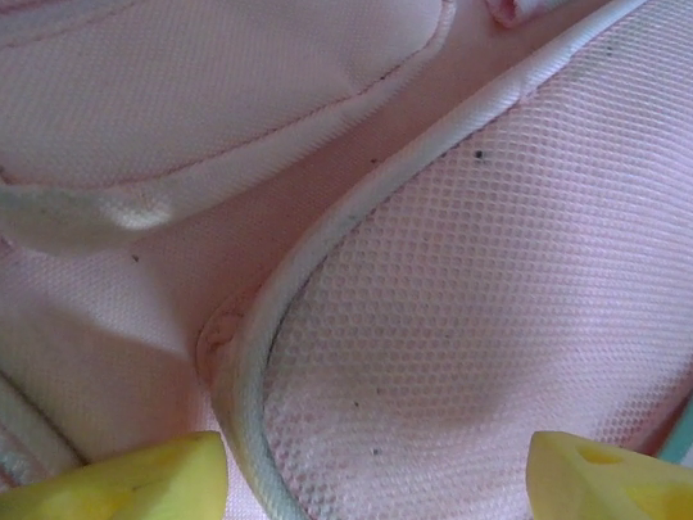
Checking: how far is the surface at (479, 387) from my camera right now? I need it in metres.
approx. 0.099 metres
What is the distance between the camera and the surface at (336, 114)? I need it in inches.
approx. 4.1 inches
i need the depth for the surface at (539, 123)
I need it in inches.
approx. 4.1 inches
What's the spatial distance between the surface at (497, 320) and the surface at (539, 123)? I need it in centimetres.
approx. 4.2 centimetres
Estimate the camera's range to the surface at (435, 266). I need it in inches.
approx. 3.8 inches
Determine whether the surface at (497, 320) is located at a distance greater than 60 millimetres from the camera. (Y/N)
Y
